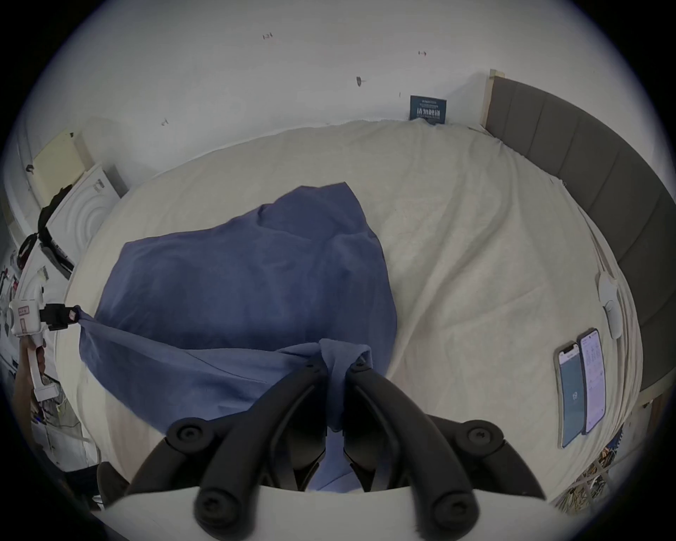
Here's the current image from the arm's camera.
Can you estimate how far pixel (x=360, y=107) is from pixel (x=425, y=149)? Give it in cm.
About 47.8 centimetres.
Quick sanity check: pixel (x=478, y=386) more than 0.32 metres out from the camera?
No.
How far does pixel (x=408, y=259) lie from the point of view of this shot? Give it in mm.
About 235 millimetres.
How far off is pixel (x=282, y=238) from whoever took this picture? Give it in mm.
About 231 millimetres.
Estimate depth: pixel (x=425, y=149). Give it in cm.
About 42.0 centimetres.
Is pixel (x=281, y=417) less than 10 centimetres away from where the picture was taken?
Yes.
